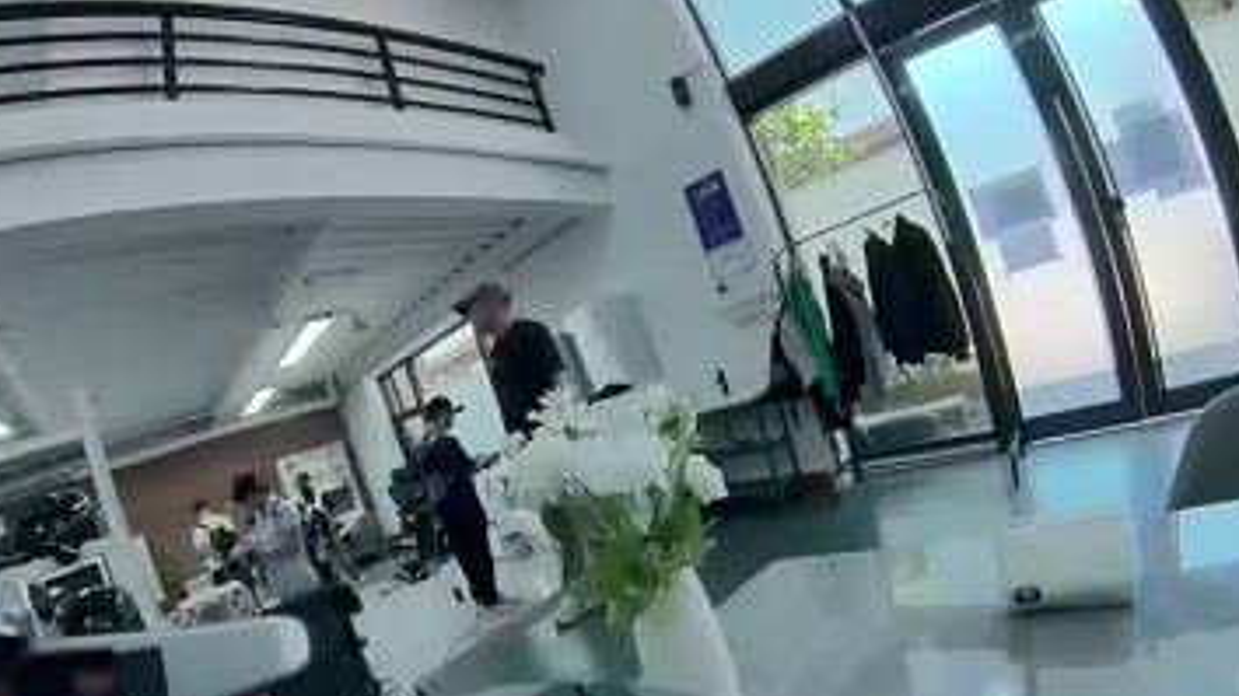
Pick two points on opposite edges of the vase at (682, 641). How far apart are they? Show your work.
Physical size ≈ 6.7 cm
Endpoints: (639, 649), (722, 634)
Size in pixels = √((722 − 639)² + (649 − 634)²) = 84 px
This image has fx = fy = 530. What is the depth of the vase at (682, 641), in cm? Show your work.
Depth = focal length × physical size ÷ size in pixels = 530 × 6.7 ÷ 84 = 42.3 cm
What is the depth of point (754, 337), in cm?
330.1
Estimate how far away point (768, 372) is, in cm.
329.5
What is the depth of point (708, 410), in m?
3.46
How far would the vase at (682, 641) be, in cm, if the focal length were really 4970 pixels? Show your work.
Depth = focal length × physical size ÷ size in pixels = 4970 × 6.7 ÷ 84 = 396.4 cm
